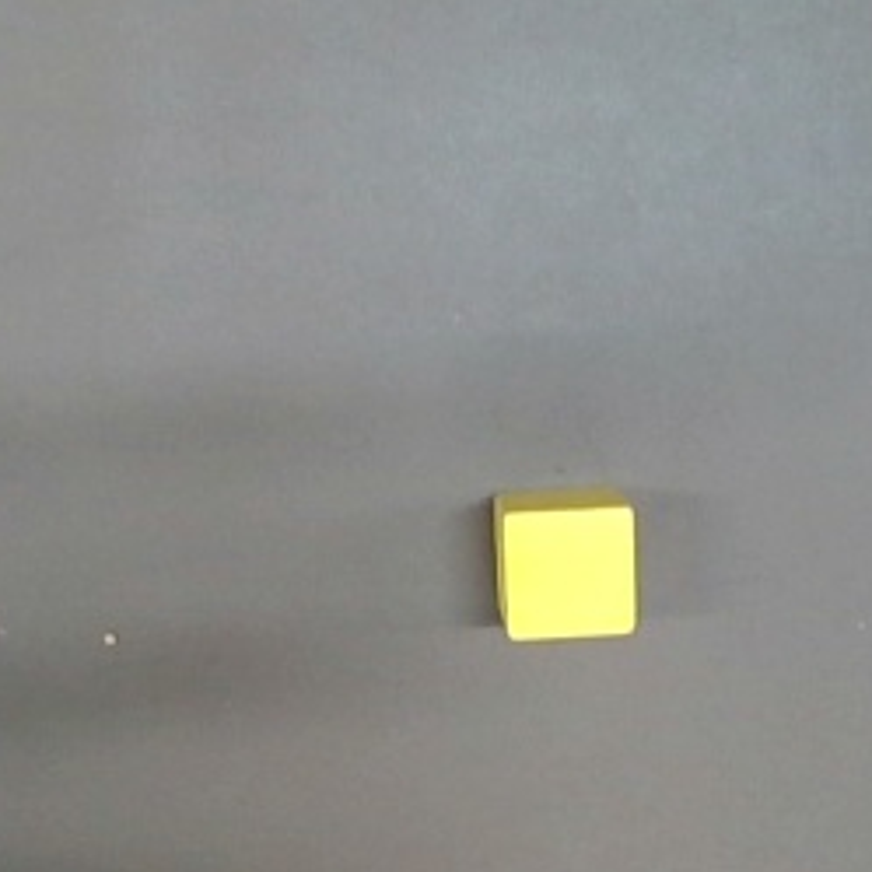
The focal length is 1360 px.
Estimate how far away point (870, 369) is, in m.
0.544
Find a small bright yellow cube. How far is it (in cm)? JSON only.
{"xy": [558, 537], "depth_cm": 50.9}
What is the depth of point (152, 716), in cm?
57.7
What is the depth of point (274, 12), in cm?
51.6
